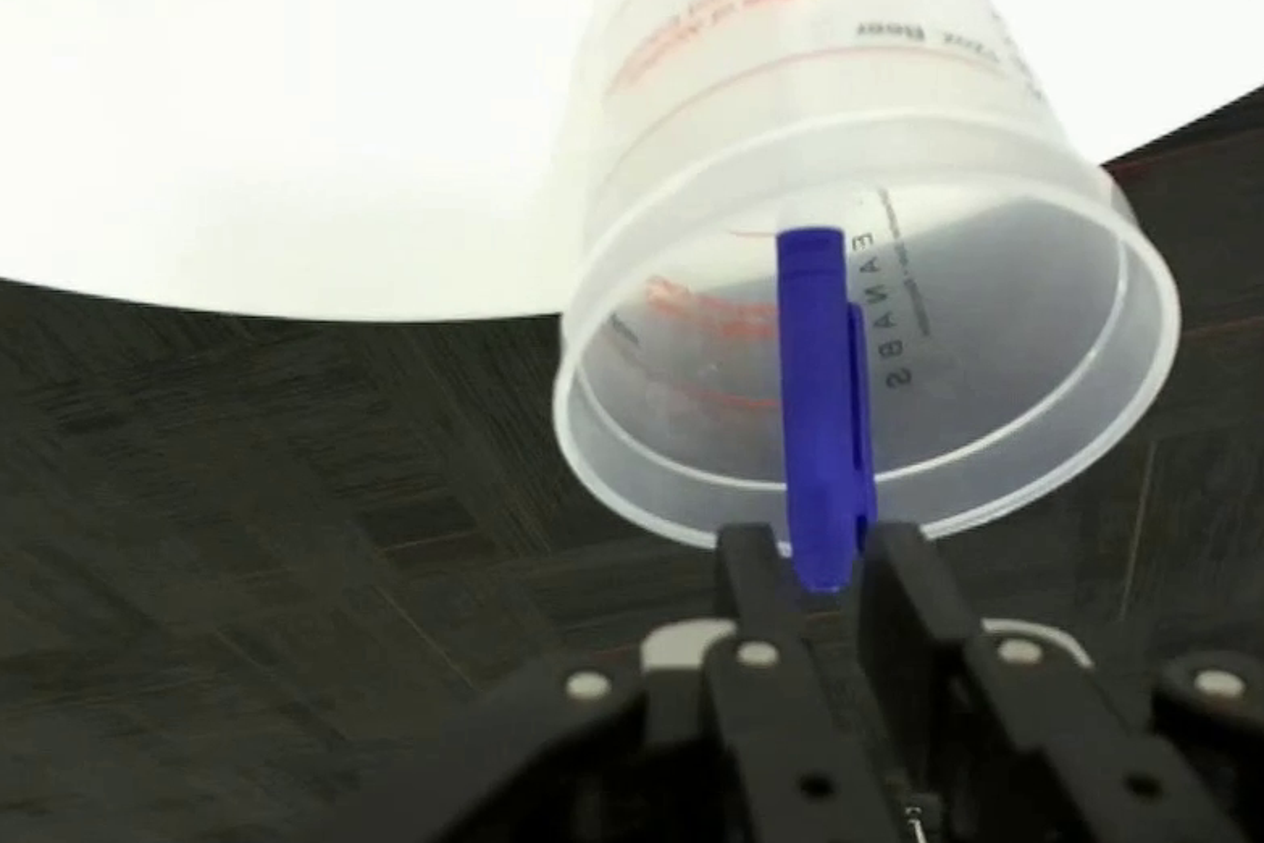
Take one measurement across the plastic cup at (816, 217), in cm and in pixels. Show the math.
Physical size ≈ 7.5 cm
Endpoints: (585, 217), (1130, 217)
Apparent size = 1130 - 585 = 545 px
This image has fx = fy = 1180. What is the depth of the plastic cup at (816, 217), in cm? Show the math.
Depth = focal length × physical size / apparent size = 1180 × 7.5 / 545 = 16.2 cm
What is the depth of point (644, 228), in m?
0.162
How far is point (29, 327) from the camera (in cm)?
141.1
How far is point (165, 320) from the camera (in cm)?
141.2
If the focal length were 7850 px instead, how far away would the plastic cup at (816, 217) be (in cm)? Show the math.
Depth = focal length × physical size / apparent size = 7850 × 7.5 / 545 = 108.0 cm
